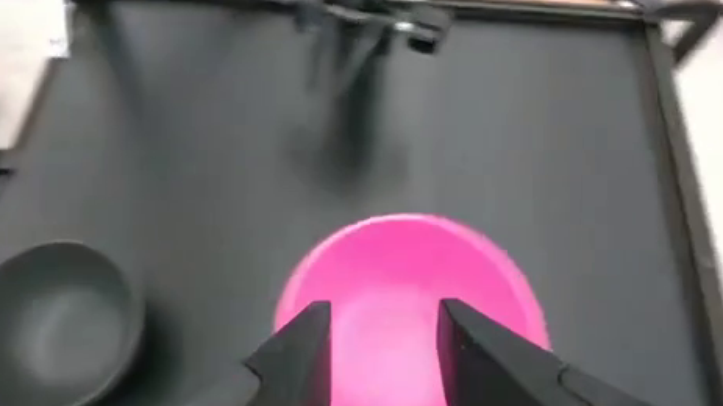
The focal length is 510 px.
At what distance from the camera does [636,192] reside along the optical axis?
591 mm

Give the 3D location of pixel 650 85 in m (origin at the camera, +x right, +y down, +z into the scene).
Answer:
(0.370, -0.150, 0.674)

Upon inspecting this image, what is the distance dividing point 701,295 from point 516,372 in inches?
22.07

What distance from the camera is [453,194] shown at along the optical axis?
575 mm

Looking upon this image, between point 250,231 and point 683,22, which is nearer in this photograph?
point 250,231

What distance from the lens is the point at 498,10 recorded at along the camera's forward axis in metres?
0.72

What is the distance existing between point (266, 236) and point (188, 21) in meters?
0.35

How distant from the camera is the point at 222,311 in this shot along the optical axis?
0.49 m

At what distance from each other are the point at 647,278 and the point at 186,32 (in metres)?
0.63

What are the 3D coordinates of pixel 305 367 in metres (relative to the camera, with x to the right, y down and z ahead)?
(-0.008, 0.023, 0.070)

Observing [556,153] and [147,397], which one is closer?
[147,397]

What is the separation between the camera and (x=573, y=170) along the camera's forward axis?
60.1cm

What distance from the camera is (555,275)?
1.753 feet

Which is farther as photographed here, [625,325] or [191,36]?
[191,36]

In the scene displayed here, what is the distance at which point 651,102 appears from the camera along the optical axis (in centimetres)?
65.9

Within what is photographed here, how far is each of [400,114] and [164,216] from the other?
0.30 meters

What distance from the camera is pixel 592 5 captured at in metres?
0.72
